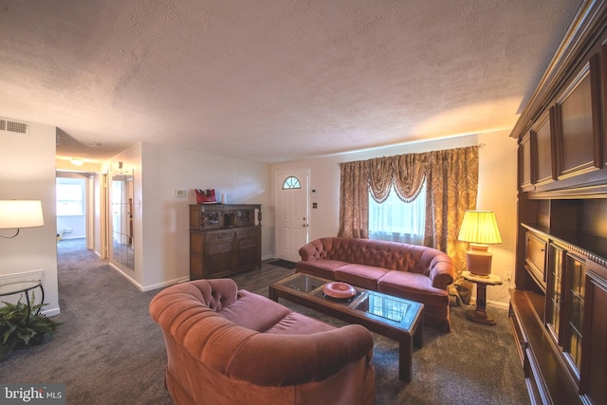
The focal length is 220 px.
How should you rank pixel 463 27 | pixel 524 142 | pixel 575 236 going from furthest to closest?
1. pixel 524 142
2. pixel 575 236
3. pixel 463 27

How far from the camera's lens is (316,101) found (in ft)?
6.85

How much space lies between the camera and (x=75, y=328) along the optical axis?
247cm

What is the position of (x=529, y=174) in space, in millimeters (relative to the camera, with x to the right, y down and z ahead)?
(2097, -264, 2082)

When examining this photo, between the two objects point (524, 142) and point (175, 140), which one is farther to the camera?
point (175, 140)

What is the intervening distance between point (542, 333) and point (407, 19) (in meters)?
2.39

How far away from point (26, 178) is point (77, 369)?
219 centimetres

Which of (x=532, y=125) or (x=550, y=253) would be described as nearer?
(x=550, y=253)

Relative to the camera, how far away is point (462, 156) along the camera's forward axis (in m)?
3.09

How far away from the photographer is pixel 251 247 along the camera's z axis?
15.0 feet

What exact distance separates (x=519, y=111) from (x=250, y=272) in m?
4.56

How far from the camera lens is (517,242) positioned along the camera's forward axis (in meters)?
2.47

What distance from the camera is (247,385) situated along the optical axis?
0.98 m

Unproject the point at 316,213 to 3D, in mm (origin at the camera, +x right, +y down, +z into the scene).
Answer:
(269, 239, 4715)

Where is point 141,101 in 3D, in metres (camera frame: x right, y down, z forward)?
(-1.49, -0.93, 2.07)

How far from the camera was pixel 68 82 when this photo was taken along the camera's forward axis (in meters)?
1.71

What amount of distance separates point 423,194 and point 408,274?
1.26 metres

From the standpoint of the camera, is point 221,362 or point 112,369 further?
point 112,369

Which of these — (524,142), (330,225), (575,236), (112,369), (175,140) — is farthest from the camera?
(330,225)

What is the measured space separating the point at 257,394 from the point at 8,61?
8.05 ft

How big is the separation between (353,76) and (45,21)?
174 cm

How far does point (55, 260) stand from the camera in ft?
9.00

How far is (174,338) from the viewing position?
1190 mm
